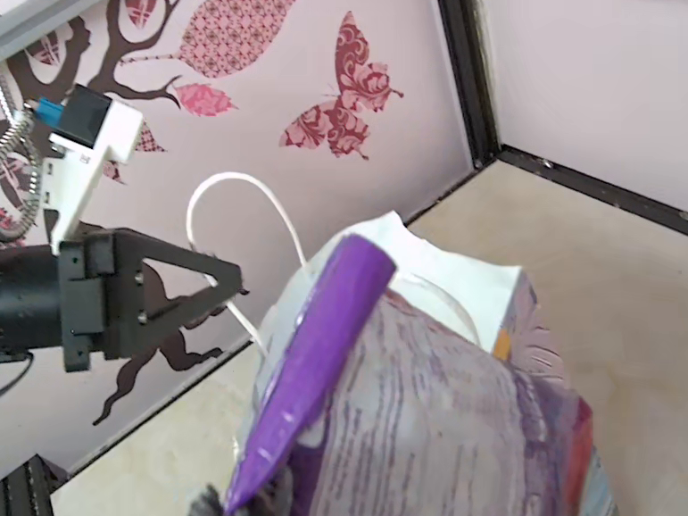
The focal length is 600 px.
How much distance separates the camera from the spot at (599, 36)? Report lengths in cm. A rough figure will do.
70 cm
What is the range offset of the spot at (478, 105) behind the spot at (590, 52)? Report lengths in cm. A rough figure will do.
15 cm
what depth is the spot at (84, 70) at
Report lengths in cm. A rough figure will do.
57 cm
